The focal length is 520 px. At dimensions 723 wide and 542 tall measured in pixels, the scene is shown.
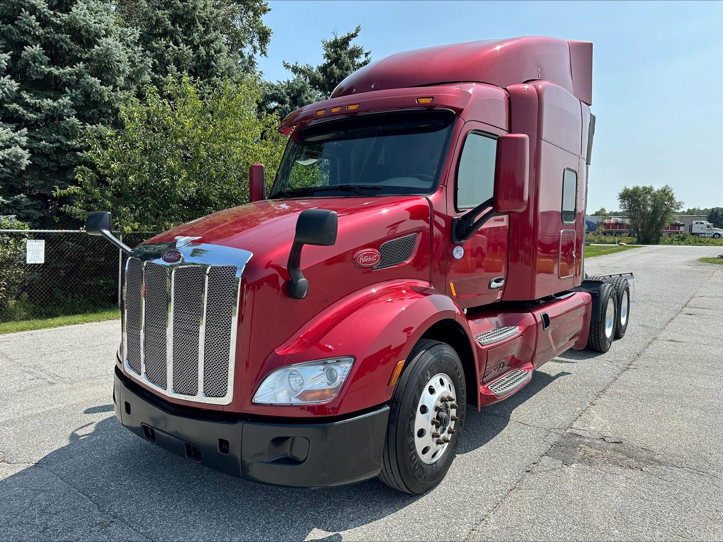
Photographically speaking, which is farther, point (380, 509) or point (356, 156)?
point (356, 156)

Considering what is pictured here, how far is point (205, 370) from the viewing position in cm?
294

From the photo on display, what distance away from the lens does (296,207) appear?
3.75 m

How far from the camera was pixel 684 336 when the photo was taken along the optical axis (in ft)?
28.3

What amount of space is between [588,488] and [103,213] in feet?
12.9

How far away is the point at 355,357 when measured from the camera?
2.84 m

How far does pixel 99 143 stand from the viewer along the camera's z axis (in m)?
12.0

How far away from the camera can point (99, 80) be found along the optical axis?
1229cm

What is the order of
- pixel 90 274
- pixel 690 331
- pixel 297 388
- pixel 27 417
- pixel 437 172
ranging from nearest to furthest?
pixel 297 388, pixel 437 172, pixel 27 417, pixel 690 331, pixel 90 274

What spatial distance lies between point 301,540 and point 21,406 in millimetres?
3691

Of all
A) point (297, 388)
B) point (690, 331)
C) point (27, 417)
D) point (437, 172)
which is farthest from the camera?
point (690, 331)

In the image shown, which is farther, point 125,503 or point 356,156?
point 356,156

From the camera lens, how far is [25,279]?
34.3 ft

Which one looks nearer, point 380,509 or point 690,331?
point 380,509

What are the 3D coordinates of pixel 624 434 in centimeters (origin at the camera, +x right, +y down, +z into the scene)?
(222, 138, 436)

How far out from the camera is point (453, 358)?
11.6 ft

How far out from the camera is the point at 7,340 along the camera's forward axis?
812 cm

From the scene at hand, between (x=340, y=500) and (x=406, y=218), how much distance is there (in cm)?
189

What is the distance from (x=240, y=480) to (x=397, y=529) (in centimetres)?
119

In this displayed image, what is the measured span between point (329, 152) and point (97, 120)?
10.4 m

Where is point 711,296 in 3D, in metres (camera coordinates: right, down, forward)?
(9.54, 0.68, 14.09)

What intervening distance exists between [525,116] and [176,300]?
3.49 meters

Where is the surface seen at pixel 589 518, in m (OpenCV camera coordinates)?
(1.34, 1.46, 3.05)
